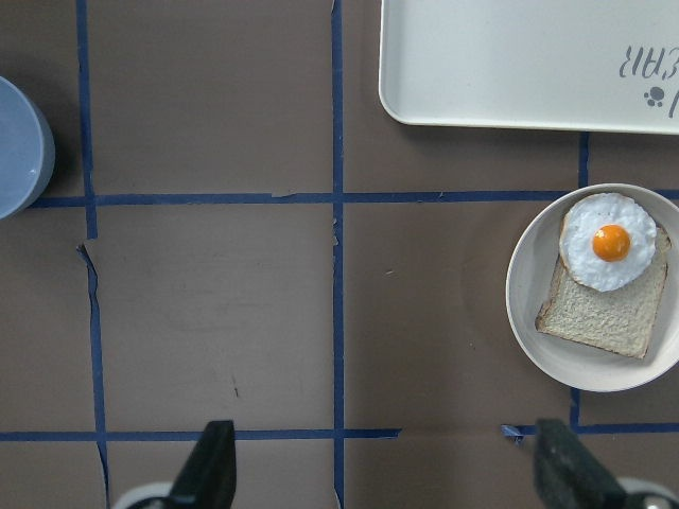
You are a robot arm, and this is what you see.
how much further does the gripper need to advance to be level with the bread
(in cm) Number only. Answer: 31.1
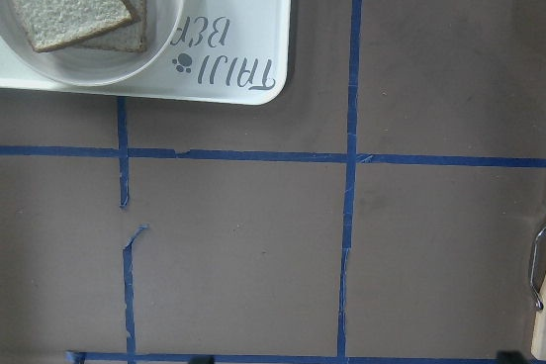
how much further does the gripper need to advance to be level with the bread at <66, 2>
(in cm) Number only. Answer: 29.3
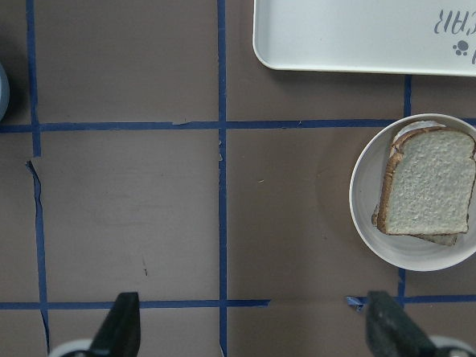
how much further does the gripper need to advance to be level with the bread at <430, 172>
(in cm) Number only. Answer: 28.9
